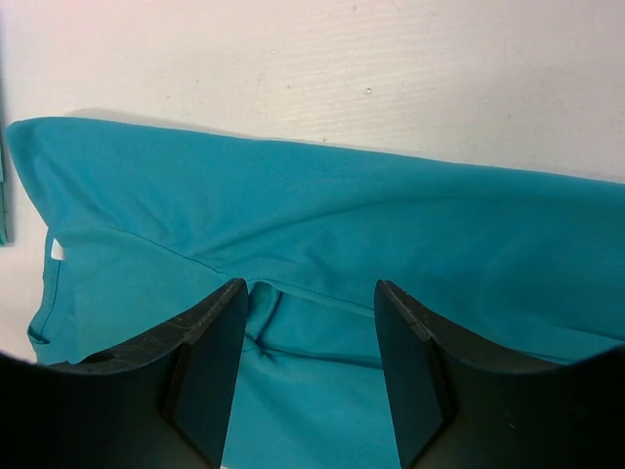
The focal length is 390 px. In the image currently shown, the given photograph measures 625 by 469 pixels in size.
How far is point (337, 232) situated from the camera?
237 millimetres

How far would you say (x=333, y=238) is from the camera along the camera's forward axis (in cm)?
23.8

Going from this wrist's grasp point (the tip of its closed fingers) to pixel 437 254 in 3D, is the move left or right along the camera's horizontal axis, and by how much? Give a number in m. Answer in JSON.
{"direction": "right", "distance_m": 0.074}

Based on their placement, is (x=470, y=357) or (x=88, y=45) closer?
(x=470, y=357)

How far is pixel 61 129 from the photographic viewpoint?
0.295m

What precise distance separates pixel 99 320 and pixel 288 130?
20.7 centimetres

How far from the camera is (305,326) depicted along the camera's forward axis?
0.243m

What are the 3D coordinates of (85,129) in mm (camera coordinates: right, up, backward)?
(-172, 79, -291)

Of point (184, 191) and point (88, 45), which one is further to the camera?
point (88, 45)

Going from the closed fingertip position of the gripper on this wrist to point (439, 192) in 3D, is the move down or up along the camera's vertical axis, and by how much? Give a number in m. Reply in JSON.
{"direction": "up", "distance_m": 0.041}

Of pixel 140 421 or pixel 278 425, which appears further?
pixel 278 425

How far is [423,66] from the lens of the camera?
0.221 meters

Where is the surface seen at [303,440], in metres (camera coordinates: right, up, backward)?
(-0.005, -0.131, -0.242)

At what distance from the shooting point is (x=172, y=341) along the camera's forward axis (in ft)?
0.278

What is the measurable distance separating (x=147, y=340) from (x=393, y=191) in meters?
0.171

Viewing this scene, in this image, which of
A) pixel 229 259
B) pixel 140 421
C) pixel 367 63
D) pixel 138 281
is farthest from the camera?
pixel 138 281

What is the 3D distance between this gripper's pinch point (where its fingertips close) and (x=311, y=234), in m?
0.095

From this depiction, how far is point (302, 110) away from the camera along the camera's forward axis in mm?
246

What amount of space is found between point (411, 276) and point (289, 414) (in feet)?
0.392

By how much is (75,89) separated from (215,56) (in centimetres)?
13.4

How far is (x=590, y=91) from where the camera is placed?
0.194 metres

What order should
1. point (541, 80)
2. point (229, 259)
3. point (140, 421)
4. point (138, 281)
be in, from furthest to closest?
point (138, 281) → point (229, 259) → point (541, 80) → point (140, 421)

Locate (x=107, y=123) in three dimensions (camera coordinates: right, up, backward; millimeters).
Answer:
(-155, 84, -291)

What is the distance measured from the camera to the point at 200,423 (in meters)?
0.092

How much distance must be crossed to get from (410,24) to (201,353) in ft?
0.712

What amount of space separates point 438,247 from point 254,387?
149 mm

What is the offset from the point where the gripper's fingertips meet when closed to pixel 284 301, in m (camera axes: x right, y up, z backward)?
(-0.014, -0.025, -0.099)
